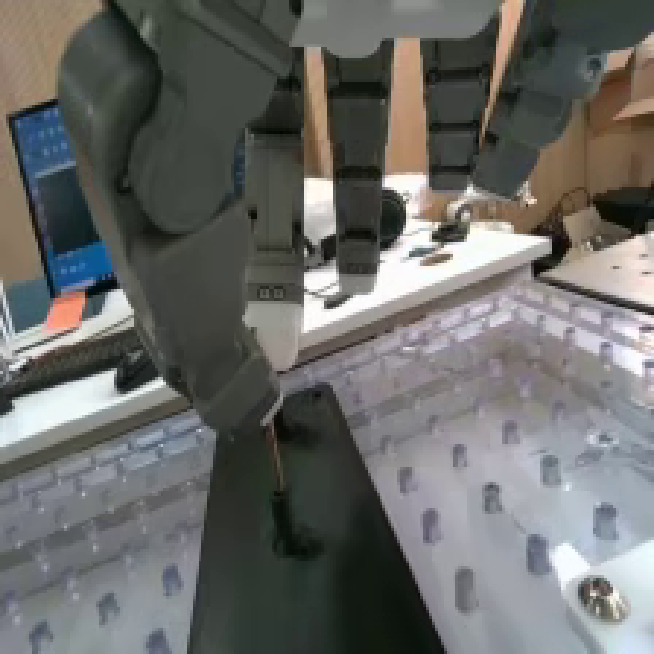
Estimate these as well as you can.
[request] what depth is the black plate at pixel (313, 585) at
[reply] About 125 mm.
